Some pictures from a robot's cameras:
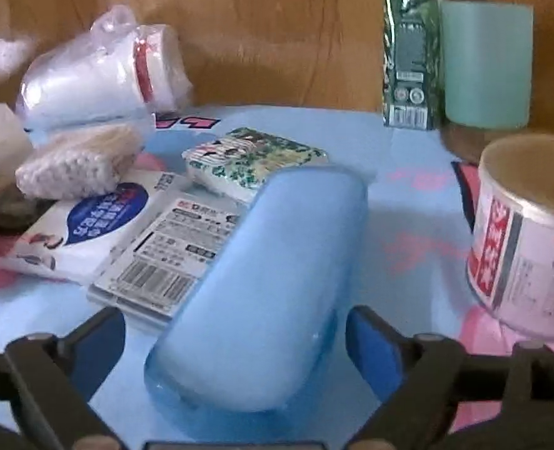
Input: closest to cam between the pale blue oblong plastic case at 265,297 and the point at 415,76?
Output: That would be the pale blue oblong plastic case at 265,297.
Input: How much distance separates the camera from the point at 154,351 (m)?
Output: It's 0.128 m away.
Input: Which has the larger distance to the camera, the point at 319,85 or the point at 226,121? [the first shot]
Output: Probably the point at 319,85.
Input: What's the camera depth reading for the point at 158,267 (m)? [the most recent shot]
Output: It's 0.187 m away.
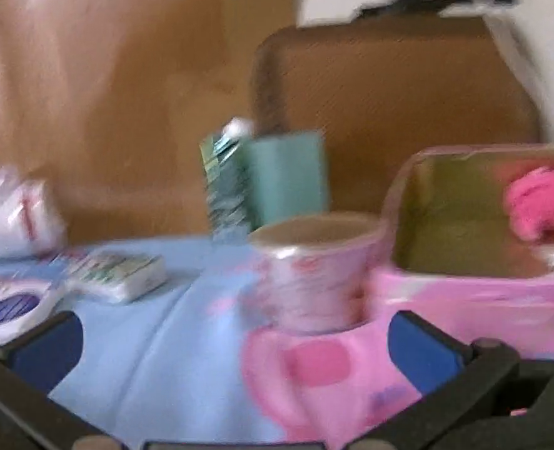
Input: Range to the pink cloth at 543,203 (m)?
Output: 0.344 m.
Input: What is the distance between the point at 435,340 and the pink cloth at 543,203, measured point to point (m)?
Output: 0.308 m
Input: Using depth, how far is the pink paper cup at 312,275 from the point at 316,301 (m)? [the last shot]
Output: It comes to 0.016 m.
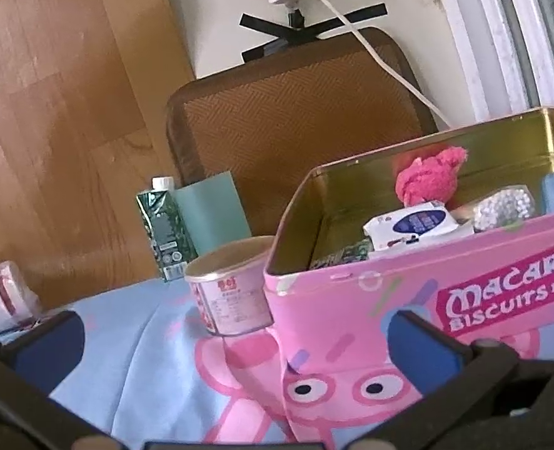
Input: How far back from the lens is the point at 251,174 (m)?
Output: Its depth is about 0.611 m.
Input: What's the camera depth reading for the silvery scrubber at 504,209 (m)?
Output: That's 0.326 m.
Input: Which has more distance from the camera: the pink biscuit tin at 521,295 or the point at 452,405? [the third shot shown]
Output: My answer is the pink biscuit tin at 521,295.
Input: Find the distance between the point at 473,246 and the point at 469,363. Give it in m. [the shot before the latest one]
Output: It comes to 0.298 m.
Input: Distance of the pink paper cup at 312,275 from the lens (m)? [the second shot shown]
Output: The pink paper cup at 312,275 sits about 0.253 m away.
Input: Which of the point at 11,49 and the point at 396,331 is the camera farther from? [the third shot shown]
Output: the point at 11,49
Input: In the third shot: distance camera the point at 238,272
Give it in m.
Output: Approximately 0.335 m.
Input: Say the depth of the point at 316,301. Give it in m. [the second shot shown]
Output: Looks like 0.256 m.
